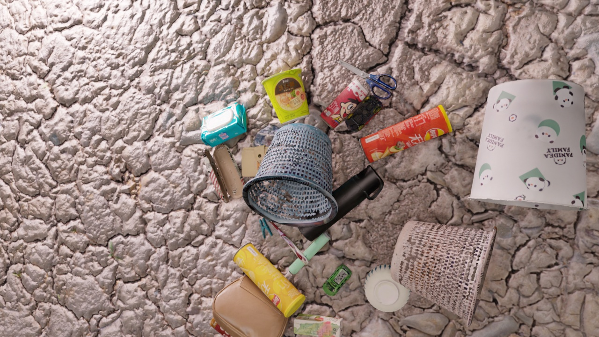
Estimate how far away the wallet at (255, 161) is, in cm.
118.1
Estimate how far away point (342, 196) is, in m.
1.058
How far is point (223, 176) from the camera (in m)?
1.150
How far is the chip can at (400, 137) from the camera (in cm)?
105.8
